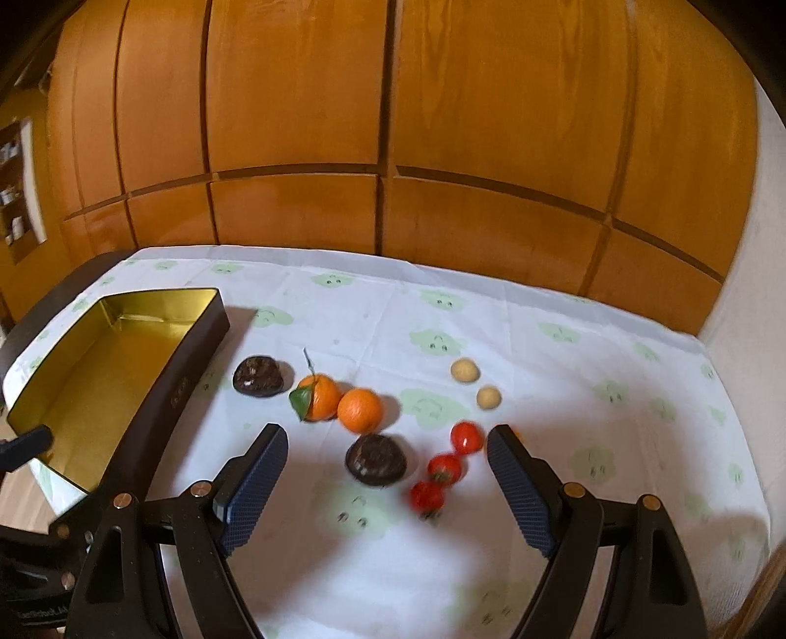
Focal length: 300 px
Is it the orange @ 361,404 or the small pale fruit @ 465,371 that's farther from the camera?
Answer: the small pale fruit
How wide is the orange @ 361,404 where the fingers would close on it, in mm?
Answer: about 38 mm
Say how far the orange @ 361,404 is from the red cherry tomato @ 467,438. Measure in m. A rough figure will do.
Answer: about 0.09 m
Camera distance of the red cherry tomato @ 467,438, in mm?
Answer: about 236 mm
